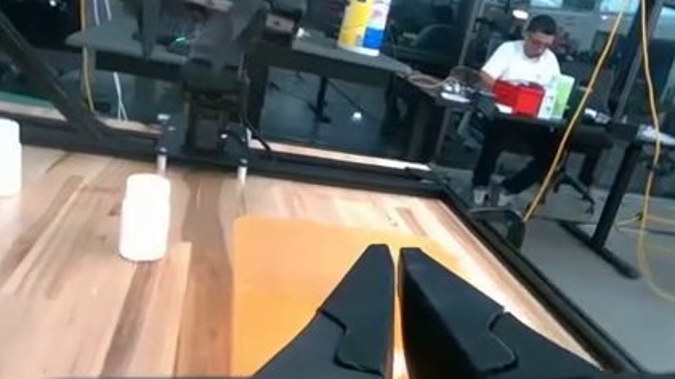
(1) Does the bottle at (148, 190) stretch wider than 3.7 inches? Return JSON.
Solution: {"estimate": false}
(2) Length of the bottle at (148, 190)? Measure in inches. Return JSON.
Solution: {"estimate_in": 3.1}
